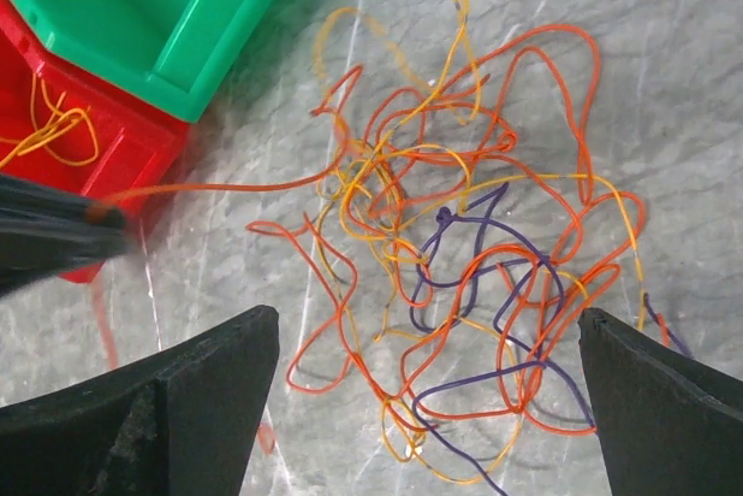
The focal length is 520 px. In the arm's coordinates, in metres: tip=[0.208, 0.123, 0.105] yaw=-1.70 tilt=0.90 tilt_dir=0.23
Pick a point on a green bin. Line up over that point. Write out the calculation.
Green bin: pixel (148, 23)
Going straight down, the gripper lands at: (522, 283)
Error right in the picture ≈ -0.221 m
Error up in the picture ≈ 0.146 m
Picture right, in the arm's axes = (cos(yaw), sin(yaw)) = (cos(-1.70), sin(-1.70)) = (-0.129, -0.992)
Picture up, in the arm's axes = (-sin(yaw), cos(yaw)) = (0.992, -0.129)
Move = error right * picture right + error up * picture up = -0.221 * (-0.129, -0.992) + 0.146 * (0.992, -0.129) = (0.173, 0.200) m
New position = tip + move = (0.208, 0.123) + (0.173, 0.200) = (0.381, 0.323) m
Distance to move = sqrt(0.173^2 + 0.200^2) = 0.264 m
Lined up to begin with (within 0.02 m)? 0.264 >= 0.02, so no
